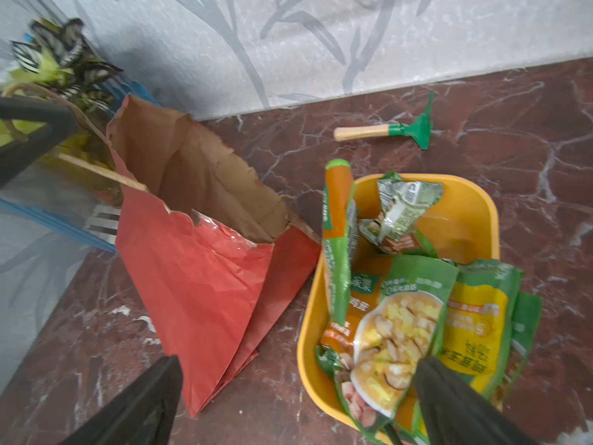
[INFO] end effector to the green packet seen at (x=391, y=232) axial: 6.7 inches
[INFO] the green packet seen at (x=391, y=232) offset from gripper (L/R): 3.9 inches right
[INFO] the yellow tub seen at (x=458, y=224) left/right of gripper: right
[INFO] the yellow tub seen at (x=458, y=224) approach depth from fingertips: 8.2 inches
